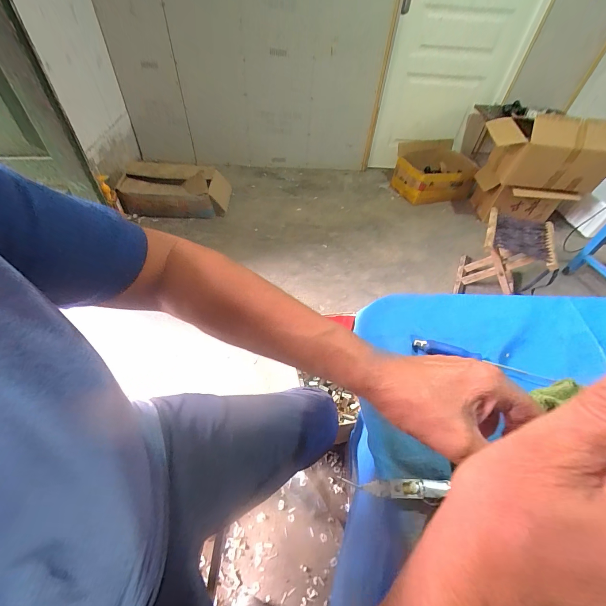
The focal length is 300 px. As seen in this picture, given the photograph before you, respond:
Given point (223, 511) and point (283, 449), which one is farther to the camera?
point (283, 449)

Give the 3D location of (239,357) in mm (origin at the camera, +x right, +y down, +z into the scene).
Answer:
(-246, 209, 1147)

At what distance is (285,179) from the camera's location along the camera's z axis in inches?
85.55

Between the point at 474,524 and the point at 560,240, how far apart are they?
78.87 inches

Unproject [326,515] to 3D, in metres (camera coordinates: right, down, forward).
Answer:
(0.066, 0.590, 0.826)

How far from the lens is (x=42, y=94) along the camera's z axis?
763 mm

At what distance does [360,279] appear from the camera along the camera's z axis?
1.417 metres

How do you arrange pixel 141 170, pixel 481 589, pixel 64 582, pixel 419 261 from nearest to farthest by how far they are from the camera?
pixel 481 589
pixel 64 582
pixel 419 261
pixel 141 170

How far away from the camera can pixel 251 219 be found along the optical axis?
167.5 centimetres

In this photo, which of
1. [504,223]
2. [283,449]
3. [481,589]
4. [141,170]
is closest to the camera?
[481,589]

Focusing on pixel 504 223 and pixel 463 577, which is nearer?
pixel 463 577

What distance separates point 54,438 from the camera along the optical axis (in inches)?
9.64

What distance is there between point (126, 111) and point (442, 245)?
1954 mm

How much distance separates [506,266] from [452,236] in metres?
0.472

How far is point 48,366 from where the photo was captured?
0.783 feet

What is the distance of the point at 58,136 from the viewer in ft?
2.736

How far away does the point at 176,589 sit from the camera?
352 mm

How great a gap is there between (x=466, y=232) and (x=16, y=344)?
6.412 feet

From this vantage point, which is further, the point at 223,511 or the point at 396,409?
the point at 223,511

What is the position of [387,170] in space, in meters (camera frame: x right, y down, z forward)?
(0.631, -0.992, 2.231)

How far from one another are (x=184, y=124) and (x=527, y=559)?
7.655 feet

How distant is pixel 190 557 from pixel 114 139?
2088 mm

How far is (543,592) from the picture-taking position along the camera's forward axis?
10.6 centimetres
